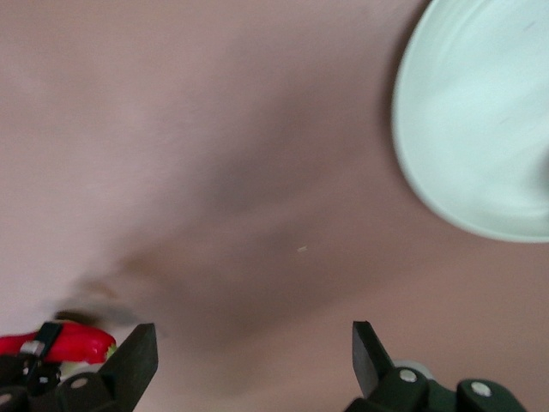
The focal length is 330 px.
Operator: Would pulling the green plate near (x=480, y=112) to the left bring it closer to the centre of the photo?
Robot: Yes
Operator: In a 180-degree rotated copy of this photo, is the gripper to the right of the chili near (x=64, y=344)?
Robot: No
